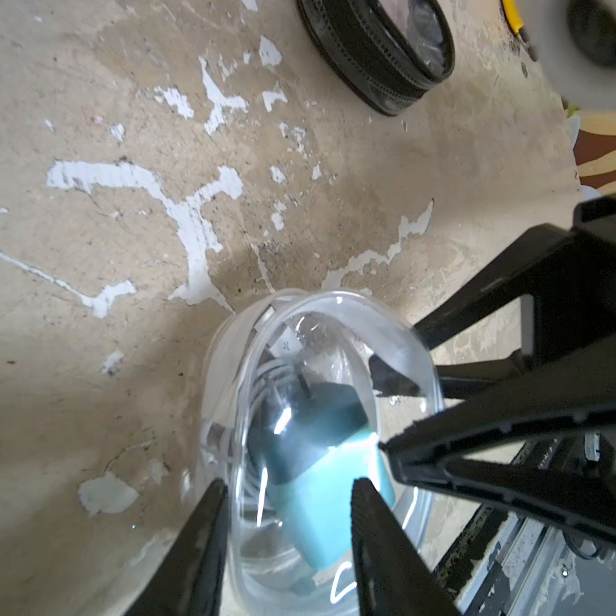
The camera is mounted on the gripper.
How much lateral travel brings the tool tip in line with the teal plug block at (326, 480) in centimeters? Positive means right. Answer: +1.1
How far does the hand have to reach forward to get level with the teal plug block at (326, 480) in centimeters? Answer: 1.3
